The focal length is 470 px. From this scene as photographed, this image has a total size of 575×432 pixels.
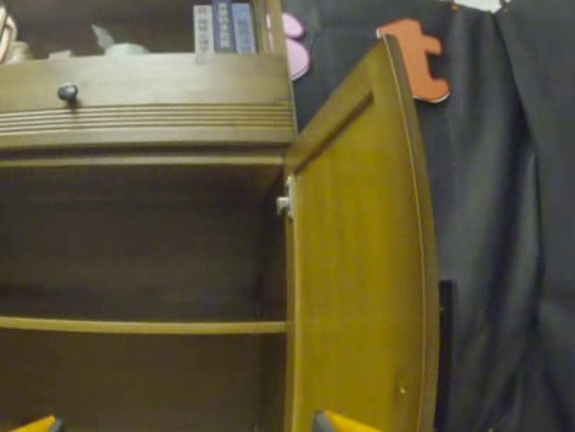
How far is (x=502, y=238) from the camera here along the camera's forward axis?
1.09 metres

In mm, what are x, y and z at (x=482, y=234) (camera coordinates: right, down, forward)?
(496, 47, 1083)

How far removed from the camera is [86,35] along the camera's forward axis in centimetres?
94.6

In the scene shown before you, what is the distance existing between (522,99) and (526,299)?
0.66 metres

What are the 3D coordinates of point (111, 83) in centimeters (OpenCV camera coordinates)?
(-21.5, -19.3, 52.6)

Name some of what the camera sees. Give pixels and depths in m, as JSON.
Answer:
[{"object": "wooden shoe cabinet", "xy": [96, 122], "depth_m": 0.509}]

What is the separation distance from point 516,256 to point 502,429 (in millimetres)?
497

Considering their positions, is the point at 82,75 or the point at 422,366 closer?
the point at 422,366

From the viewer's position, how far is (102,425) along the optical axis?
75.4 cm

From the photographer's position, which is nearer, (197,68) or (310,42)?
(197,68)

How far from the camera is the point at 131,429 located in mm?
766

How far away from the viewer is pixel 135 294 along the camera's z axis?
0.81 m

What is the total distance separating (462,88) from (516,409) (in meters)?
0.98

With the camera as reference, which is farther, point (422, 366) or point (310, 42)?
point (310, 42)

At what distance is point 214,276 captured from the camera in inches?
33.78

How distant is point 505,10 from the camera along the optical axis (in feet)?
4.34

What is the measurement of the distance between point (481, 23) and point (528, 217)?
2.457 ft

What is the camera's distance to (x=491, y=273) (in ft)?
3.48
